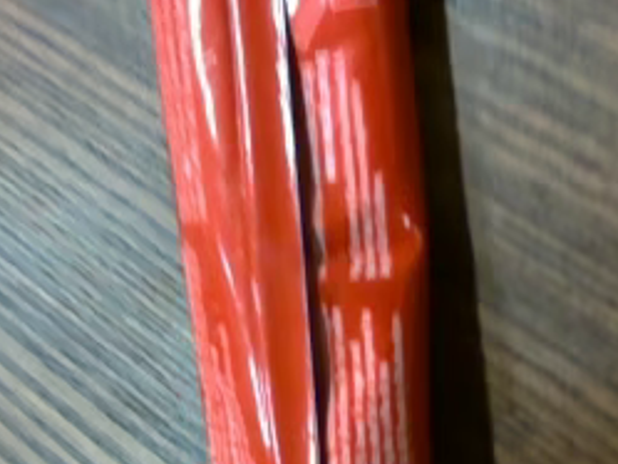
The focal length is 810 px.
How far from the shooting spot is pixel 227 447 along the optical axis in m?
0.09

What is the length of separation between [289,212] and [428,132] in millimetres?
18

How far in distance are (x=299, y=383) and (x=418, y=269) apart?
17 millimetres

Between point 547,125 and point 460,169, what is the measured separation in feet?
0.03

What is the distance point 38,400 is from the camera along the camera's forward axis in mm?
125

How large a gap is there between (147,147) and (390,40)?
40 millimetres

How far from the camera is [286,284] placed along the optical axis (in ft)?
0.27

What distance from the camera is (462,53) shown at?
0.08 metres

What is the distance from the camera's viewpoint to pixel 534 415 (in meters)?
0.09

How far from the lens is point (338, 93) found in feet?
0.26

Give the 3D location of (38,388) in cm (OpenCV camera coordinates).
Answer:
(-4.2, 2.5, 12.5)

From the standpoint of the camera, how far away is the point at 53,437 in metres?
0.12

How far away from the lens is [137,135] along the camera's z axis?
107 mm

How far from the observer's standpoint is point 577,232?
8.1 cm

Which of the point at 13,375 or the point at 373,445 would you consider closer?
the point at 373,445

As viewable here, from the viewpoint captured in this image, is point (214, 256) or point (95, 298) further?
point (95, 298)

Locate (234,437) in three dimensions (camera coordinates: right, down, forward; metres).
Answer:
(-0.008, 0.022, 0.086)

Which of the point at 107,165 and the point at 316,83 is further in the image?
the point at 107,165

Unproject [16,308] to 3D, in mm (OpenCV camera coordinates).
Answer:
(-45, 12, 124)

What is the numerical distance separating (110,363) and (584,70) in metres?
0.07
